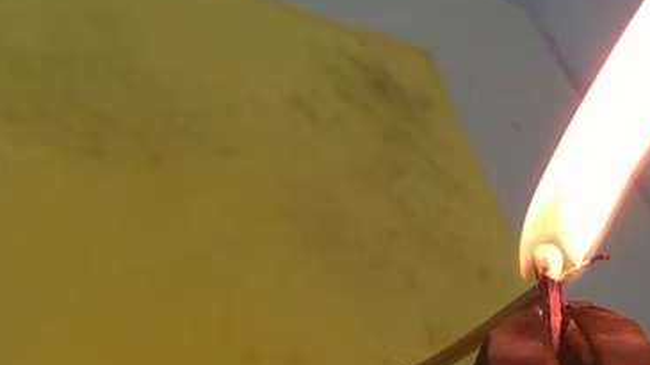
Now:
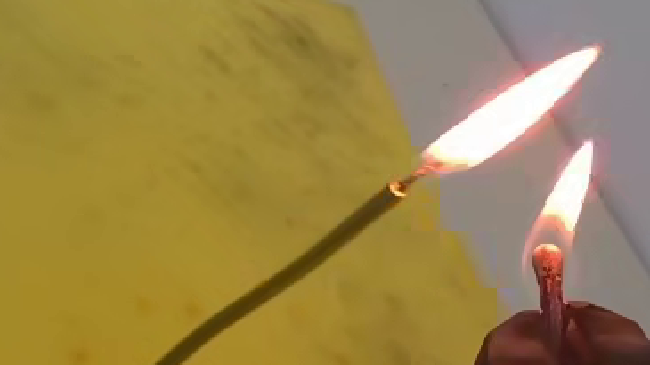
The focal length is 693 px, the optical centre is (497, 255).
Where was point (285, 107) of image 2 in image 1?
[368, 152]
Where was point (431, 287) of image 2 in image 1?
hidden
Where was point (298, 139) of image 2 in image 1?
[381, 184]
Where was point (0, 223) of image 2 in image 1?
[121, 275]
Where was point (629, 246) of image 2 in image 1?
out of view
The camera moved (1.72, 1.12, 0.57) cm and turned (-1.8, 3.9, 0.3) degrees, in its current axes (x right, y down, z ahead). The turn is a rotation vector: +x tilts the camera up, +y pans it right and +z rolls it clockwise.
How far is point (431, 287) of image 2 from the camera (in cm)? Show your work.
Same point in image 1: hidden, so can't triangulate
Estimated depth ≈ 37.3 cm
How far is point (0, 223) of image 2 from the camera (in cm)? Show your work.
Same point in image 1: (121, 275)
Lens distortion: too large to triangulate
Estimated depth ≈ 23.0 cm
